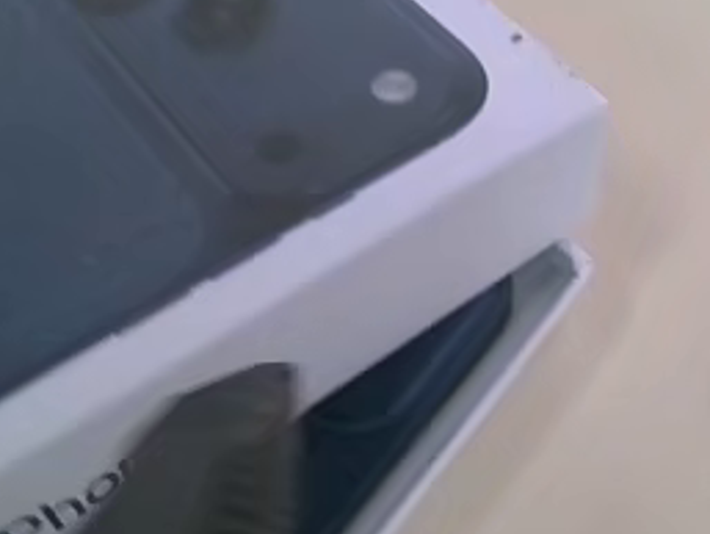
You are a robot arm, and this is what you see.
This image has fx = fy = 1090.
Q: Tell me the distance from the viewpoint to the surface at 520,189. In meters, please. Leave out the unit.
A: 0.139
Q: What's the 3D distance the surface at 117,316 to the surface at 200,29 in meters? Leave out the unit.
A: 0.047
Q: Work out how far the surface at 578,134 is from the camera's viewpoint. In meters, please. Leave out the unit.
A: 0.140
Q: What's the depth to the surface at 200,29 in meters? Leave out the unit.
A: 0.151
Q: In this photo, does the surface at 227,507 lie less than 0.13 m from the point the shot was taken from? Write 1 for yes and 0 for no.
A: 1
